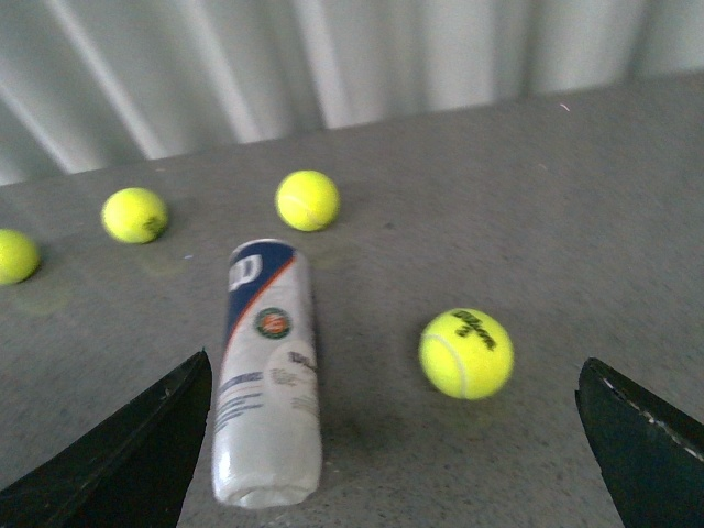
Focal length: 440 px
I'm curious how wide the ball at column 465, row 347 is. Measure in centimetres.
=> 6.6 cm
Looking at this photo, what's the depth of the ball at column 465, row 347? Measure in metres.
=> 0.303 m
